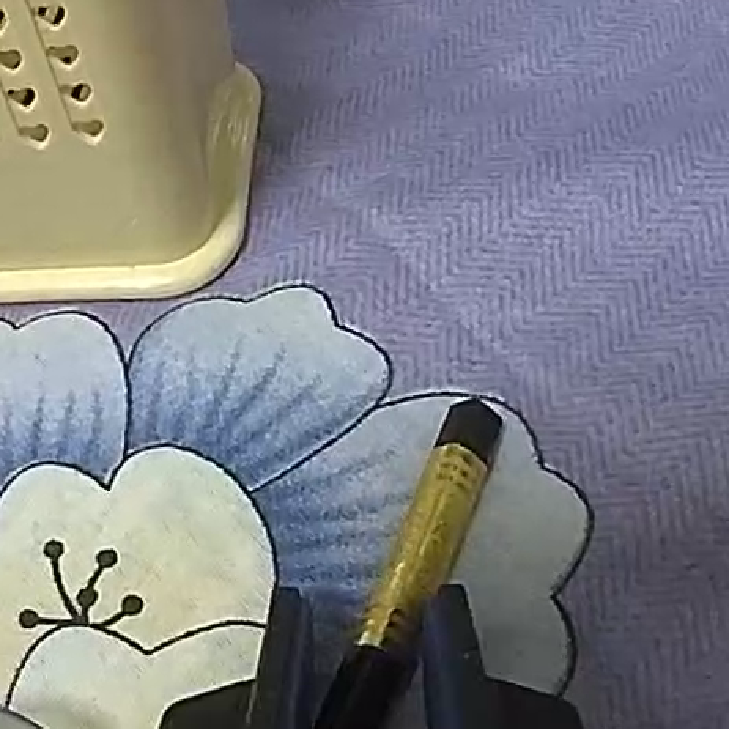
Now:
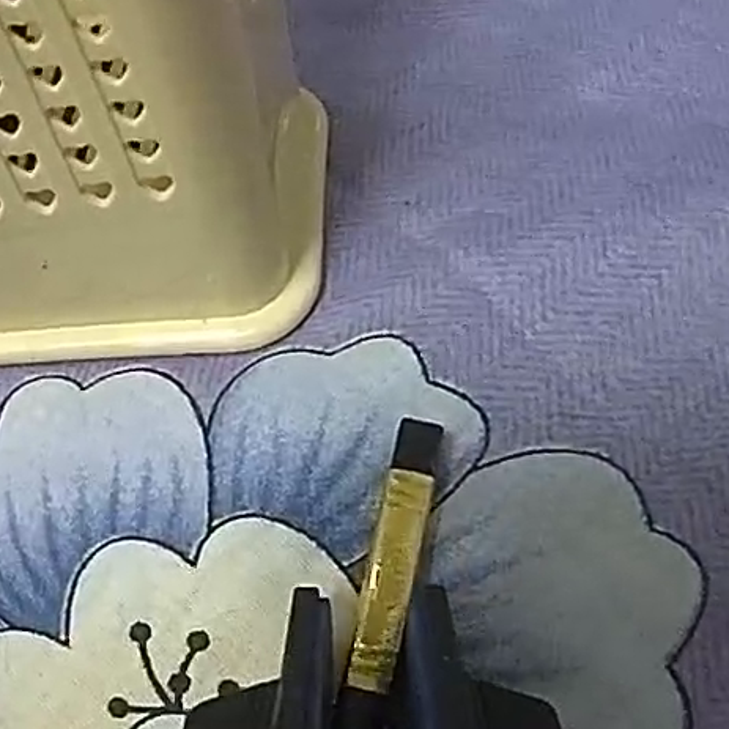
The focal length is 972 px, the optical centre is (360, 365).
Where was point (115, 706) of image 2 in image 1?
[25, 617]
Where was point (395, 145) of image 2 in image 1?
[322, 117]
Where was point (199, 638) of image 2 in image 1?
[107, 555]
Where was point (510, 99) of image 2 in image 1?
[434, 79]
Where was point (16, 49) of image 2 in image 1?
out of view
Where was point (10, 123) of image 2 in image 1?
out of view
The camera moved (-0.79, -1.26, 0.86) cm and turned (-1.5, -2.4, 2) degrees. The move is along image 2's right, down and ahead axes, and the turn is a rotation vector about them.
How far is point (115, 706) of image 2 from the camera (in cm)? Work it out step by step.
Match in image 1: (25, 617)
Lens distortion: too large to triangulate
Depth ≈ 12.7 cm
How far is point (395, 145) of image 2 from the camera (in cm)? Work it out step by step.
Match in image 1: (322, 117)
Lens distortion: small
Without the rotation = (322, 117) rotated by (1.5, 2.4, -2) degrees = (353, 91)
Parallax in y = 91 − 145 = -54 px
Pixels from centre = 91 − 365 = -274 px
Depth = (focal length × move down − pixels from centre × move ahead) ÷ parallax = (972 × (-1.26) − (-274) × 0.86) ÷ (-54) = (-1224.72 − (-235.64)) ÷ (-54) = -989.08 ÷ (-54) = 18.3 cm
